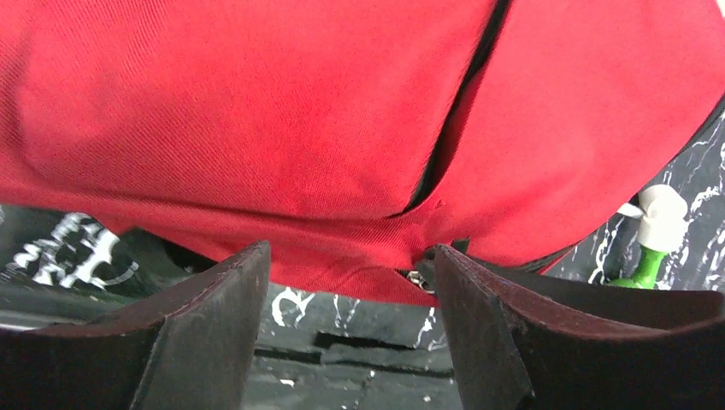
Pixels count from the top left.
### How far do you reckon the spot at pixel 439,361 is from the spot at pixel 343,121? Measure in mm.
293 millimetres

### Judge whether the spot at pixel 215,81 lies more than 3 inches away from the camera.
yes

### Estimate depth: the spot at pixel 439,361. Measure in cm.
36.0 centimetres

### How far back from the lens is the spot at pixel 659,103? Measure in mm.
227 millimetres

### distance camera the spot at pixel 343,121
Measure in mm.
149 millimetres

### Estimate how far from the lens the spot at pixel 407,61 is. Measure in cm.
14.4 centimetres

